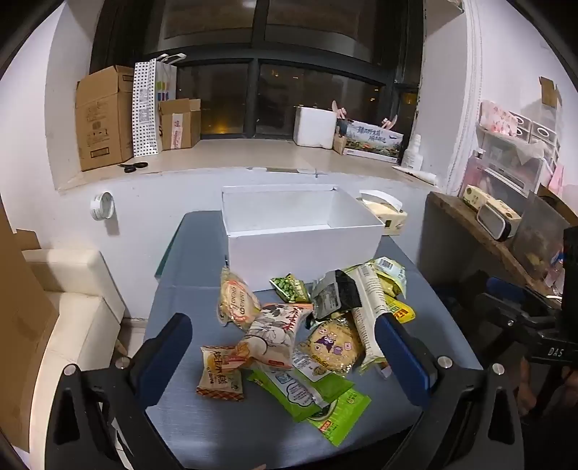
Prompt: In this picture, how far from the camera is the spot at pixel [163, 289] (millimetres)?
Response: 360 mm

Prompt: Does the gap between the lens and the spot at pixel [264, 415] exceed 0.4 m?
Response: No

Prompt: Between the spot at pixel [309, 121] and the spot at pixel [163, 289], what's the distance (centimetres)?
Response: 83.8 cm

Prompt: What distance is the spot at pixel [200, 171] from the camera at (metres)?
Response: 0.539 m

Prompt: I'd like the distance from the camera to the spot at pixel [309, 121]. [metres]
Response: 0.824 m

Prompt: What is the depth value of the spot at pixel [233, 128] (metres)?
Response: 0.960 m

